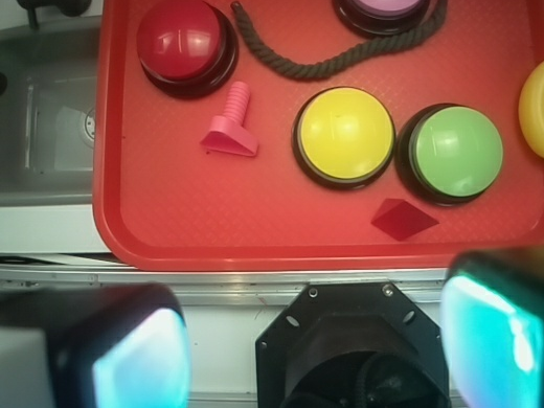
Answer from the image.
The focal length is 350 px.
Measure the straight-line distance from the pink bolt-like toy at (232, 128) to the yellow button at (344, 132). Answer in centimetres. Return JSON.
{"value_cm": 8.7}

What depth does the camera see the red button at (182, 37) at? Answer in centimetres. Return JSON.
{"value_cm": 27.3}

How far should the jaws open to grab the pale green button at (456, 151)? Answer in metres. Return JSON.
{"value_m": 0.071}

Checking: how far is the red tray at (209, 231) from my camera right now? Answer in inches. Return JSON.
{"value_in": 11.4}

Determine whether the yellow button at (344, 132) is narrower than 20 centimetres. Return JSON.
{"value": true}

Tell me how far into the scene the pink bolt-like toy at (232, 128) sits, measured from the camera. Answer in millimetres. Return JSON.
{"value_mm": 268}

